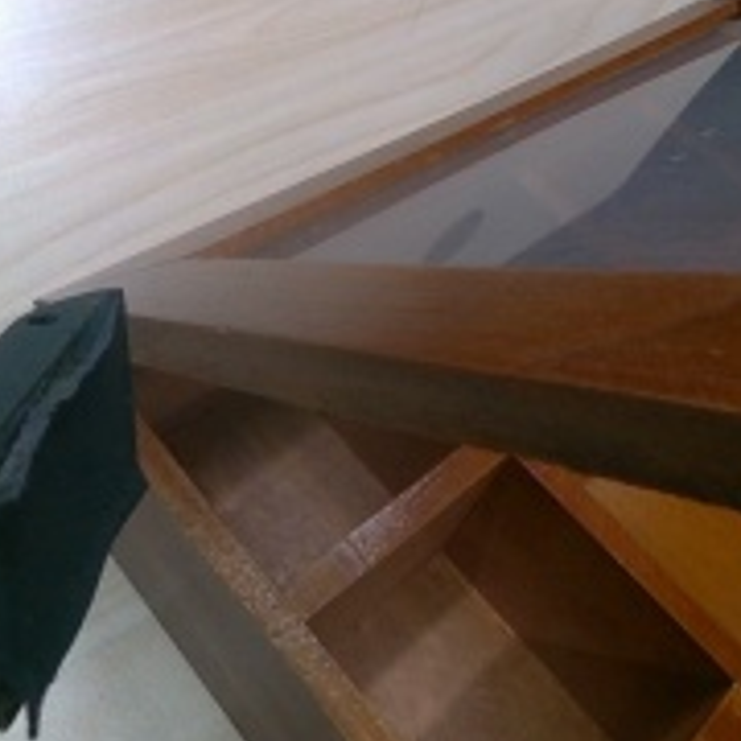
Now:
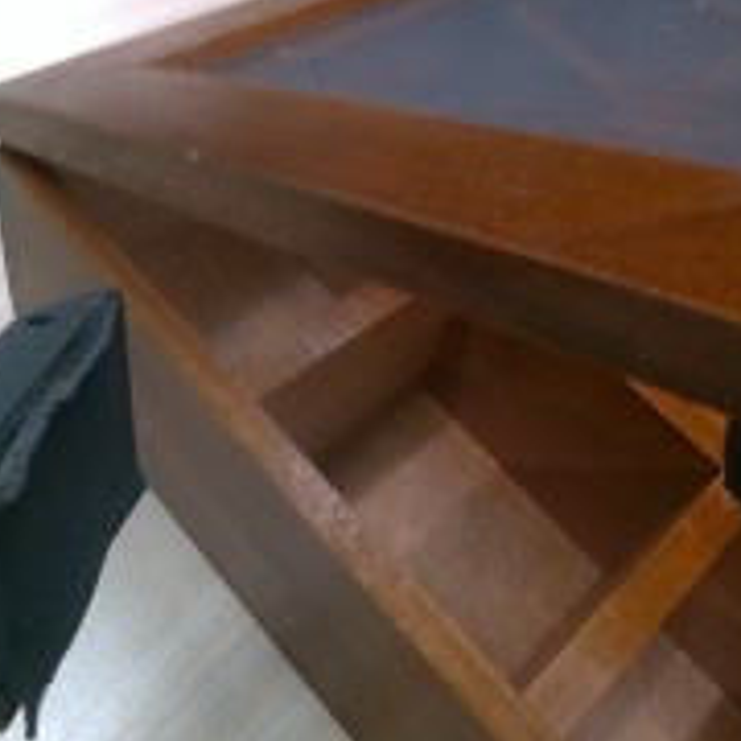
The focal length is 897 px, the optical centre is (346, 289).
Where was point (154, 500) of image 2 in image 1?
[180, 659]
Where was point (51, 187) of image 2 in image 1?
hidden
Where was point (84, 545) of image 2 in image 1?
on the gripper
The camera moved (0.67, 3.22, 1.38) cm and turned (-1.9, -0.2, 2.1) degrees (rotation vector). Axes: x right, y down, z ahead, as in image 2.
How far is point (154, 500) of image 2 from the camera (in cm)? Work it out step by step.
Match in image 1: (180, 659)
Lens distortion: small
With the camera's turn undone = (180, 659) rotated by (1.9, 0.2, -2.1) degrees = (198, 630)
Disparity in y = 630 - 500 = 130 px
Pixels from centre = 630 - 289 = 341 px
Depth = (focal length × move down - pixels from centre × move ahead) / disparity = (897 × 3.22 - 341 × 1.38) / 130 = (2888.34 - 470.58) / 130 = 2417.76 / 130 = 18.6 cm
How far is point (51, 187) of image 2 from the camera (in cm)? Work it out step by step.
Match in image 1: hidden, so can't triangulate
Depth by eye ≈ 16.5 cm
